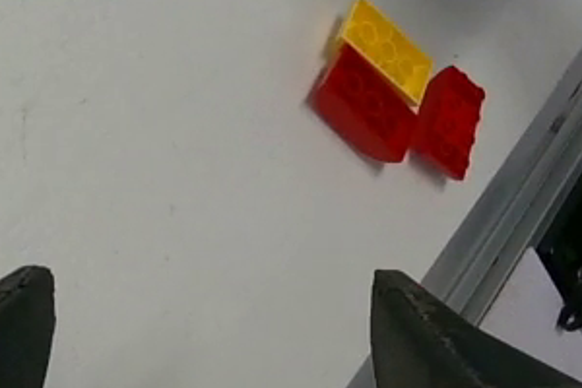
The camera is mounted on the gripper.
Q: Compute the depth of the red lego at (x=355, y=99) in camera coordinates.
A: 15.9 inches
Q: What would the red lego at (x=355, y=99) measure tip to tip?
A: 2.5 inches
